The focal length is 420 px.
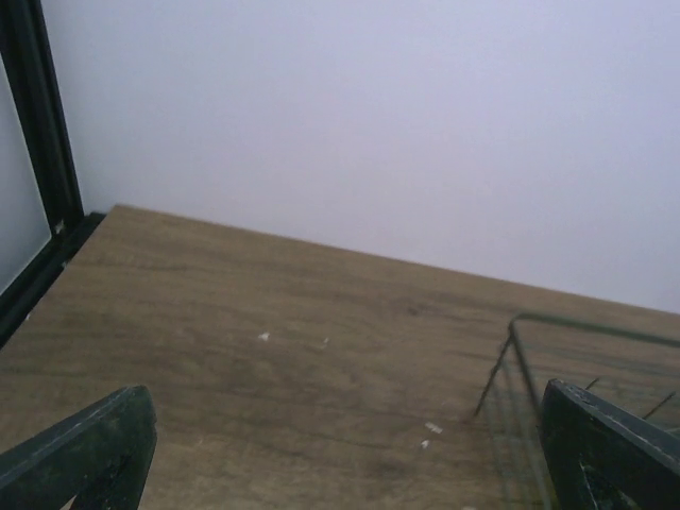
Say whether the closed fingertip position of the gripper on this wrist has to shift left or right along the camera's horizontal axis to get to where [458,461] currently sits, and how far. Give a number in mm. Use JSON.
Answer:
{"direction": "right", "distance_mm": 100}

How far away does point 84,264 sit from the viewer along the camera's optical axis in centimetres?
43.3

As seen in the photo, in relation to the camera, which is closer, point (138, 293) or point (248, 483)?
point (248, 483)

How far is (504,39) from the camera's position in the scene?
1.262 feet

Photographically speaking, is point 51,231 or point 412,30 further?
point 51,231

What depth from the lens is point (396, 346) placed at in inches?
17.69

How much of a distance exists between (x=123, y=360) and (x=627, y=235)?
0.595m

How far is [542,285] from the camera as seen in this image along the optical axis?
591 millimetres

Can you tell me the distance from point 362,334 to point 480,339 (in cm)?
14.4

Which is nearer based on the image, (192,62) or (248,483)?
(248,483)

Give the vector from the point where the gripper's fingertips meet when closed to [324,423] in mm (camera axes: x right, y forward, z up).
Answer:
(-18, 270, -110)

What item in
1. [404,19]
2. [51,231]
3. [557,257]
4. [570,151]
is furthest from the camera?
[557,257]

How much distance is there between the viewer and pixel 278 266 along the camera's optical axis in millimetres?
500

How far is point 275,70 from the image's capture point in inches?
16.12

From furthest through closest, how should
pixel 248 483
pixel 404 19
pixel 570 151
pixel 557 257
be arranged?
pixel 557 257 > pixel 570 151 > pixel 404 19 > pixel 248 483

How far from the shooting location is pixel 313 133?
1.482ft

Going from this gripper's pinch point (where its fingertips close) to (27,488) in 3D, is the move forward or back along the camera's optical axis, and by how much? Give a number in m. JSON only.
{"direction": "back", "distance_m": 0.036}

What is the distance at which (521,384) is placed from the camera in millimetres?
450

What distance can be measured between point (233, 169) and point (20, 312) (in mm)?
260

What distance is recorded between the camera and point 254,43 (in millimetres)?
393

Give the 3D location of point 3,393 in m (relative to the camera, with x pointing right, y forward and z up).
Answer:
(-0.266, 0.321, -0.105)

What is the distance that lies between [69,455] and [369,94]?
0.413 metres

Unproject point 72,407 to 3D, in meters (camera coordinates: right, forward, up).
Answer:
(-0.214, 0.325, -0.117)

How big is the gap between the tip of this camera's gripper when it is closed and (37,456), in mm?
57

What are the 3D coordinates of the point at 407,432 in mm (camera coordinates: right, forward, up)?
(57, 376, -158)

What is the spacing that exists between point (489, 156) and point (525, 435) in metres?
0.292

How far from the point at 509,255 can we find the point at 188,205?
422 mm
